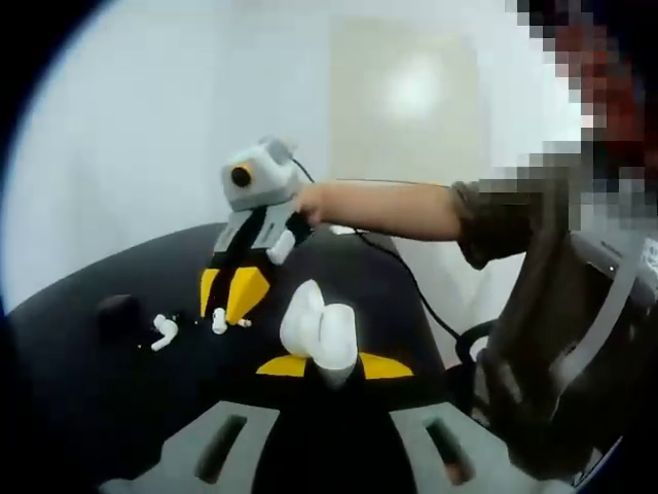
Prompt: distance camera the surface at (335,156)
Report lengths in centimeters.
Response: The surface at (335,156) sits about 66.9 cm away.

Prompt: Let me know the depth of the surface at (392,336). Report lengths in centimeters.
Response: I'd say 15.8 cm.

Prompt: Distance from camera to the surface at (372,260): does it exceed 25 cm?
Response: yes

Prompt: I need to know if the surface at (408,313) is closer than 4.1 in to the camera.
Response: no

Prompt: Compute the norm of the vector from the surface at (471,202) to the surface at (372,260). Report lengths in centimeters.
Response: Around 17.7 cm.

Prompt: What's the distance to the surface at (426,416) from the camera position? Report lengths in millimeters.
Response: Around 51 mm.

